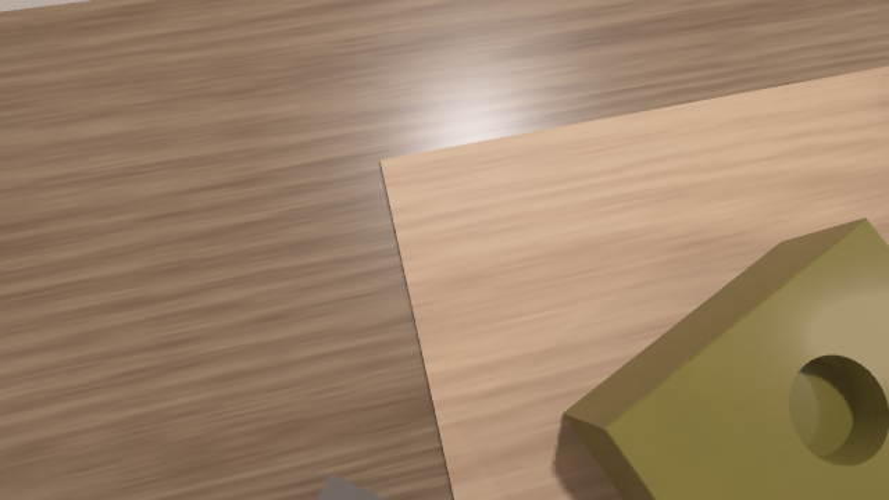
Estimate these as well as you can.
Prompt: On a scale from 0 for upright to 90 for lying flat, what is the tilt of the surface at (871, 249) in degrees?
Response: 90

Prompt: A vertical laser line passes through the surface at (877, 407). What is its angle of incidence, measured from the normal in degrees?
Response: 90

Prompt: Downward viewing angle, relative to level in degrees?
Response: 78

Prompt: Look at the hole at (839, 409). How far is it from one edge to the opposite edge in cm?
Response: 3.7

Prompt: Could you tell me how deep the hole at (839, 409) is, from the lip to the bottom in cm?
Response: 1.4

